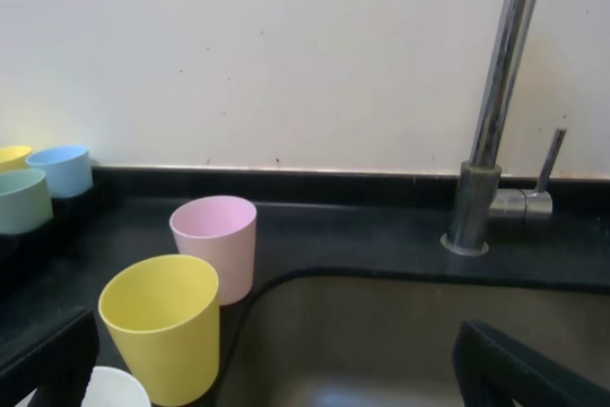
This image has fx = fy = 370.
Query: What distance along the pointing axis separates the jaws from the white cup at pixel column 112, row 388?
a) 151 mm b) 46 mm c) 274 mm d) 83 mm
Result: b
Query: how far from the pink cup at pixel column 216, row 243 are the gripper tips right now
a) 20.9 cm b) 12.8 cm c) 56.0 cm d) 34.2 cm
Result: a
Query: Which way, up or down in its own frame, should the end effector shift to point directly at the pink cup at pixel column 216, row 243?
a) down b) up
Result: a
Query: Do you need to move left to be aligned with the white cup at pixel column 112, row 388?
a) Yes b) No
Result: a
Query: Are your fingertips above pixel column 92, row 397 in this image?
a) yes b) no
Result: a
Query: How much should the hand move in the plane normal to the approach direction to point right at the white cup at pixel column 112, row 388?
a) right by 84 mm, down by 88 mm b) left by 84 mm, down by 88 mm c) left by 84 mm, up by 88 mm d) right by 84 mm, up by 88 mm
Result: b
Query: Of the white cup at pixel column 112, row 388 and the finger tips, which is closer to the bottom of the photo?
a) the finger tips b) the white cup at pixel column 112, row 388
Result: b
